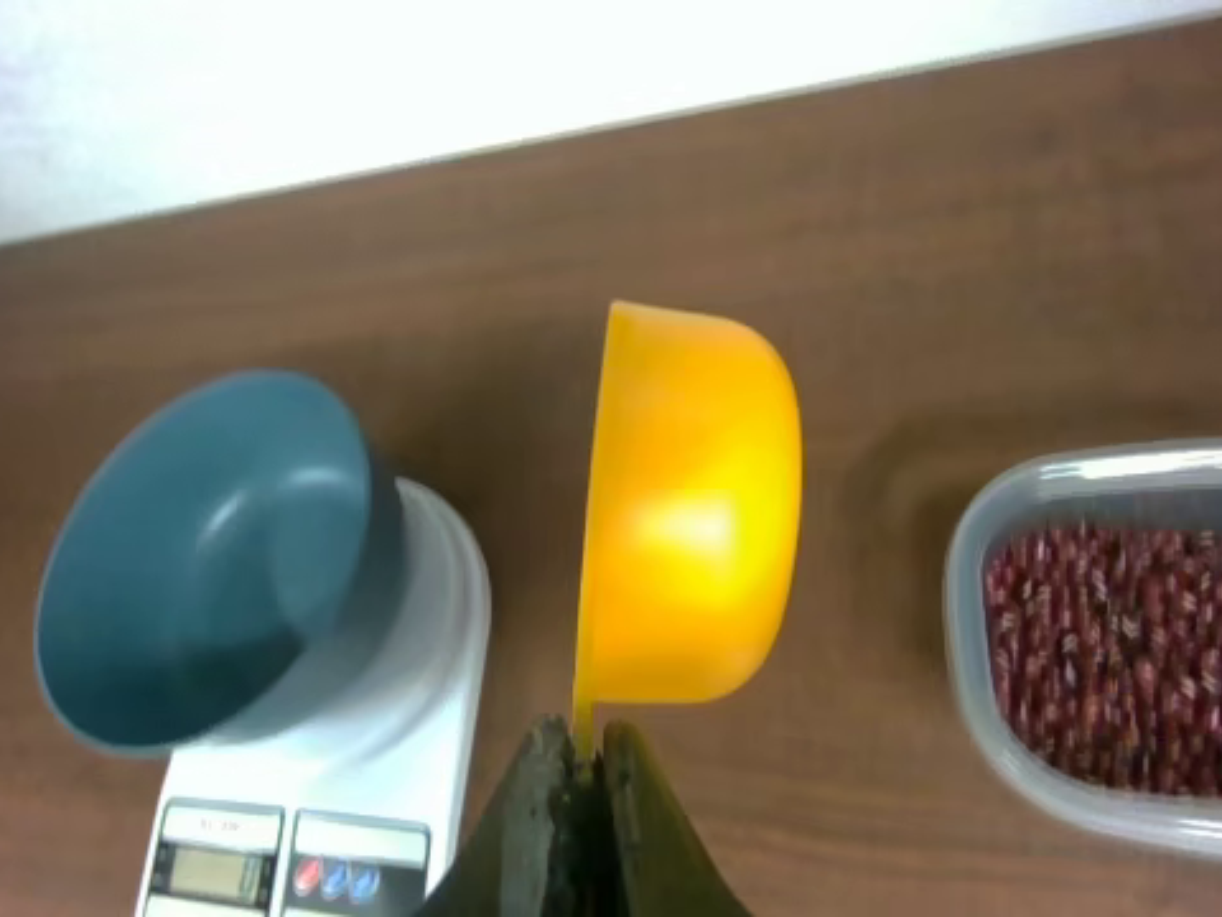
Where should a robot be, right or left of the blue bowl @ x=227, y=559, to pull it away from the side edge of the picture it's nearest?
right

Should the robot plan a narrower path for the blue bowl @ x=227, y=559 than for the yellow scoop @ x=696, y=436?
no

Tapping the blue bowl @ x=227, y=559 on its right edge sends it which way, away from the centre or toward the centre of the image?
away from the centre

